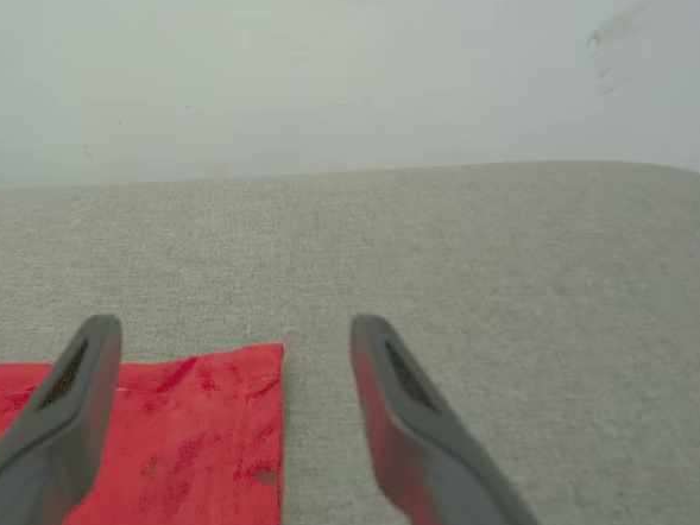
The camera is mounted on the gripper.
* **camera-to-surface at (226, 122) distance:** 53.9 cm
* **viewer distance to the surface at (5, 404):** 20.0 cm
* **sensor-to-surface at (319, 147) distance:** 56.6 cm
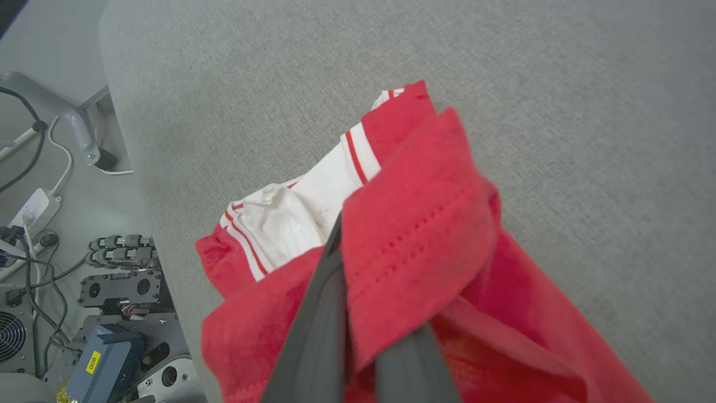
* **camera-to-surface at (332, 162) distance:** 17.4 cm
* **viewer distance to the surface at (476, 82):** 19.2 cm
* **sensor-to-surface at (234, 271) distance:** 18.1 cm
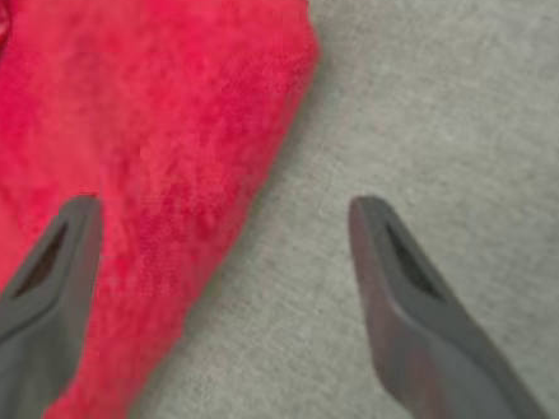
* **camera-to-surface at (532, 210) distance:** 16.5 cm
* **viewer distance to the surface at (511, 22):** 16.9 cm
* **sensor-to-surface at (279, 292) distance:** 17.5 cm
